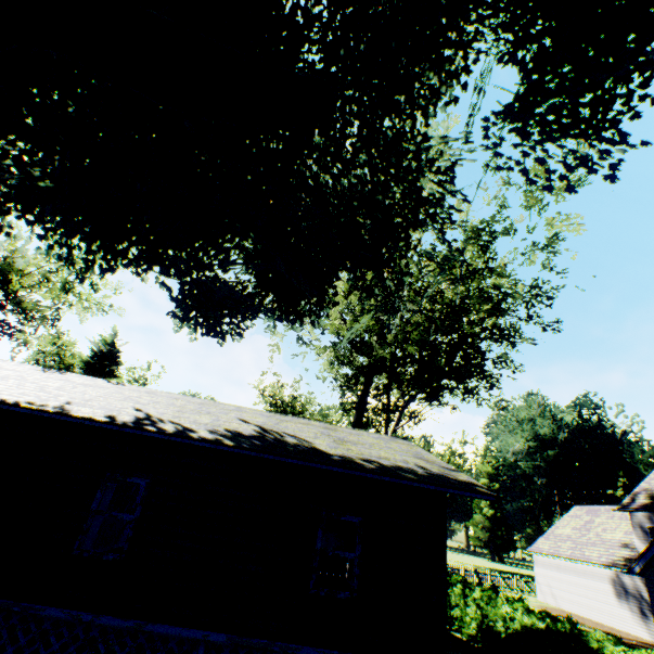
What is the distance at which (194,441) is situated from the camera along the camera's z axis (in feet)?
23.9

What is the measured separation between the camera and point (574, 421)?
71.7 meters

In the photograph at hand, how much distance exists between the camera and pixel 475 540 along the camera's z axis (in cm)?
7833

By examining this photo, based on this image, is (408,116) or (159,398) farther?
(159,398)

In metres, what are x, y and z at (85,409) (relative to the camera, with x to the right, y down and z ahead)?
(-5.44, 1.86, 7.82)

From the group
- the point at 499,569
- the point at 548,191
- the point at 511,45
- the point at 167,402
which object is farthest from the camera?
the point at 499,569

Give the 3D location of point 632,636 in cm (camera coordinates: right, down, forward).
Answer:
(1817, 1838, 2012)

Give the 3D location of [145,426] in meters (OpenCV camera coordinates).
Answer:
(-3.83, 2.12, 7.33)

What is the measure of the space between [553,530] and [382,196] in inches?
1385

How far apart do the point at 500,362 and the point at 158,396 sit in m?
24.1

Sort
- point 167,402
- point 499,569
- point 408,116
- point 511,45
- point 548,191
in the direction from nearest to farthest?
point 548,191, point 511,45, point 408,116, point 167,402, point 499,569

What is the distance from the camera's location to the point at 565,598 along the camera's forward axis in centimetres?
2566

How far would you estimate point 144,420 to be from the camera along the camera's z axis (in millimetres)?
7934

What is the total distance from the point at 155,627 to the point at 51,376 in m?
8.77

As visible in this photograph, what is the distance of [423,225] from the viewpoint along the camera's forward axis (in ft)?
43.3

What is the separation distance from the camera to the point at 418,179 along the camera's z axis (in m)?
11.2

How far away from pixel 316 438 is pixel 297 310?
489 centimetres

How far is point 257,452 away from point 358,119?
31.4ft

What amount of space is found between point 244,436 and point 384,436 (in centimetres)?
710

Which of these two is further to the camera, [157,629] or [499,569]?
[499,569]

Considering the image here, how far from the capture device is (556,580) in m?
26.8

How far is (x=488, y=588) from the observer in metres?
13.7
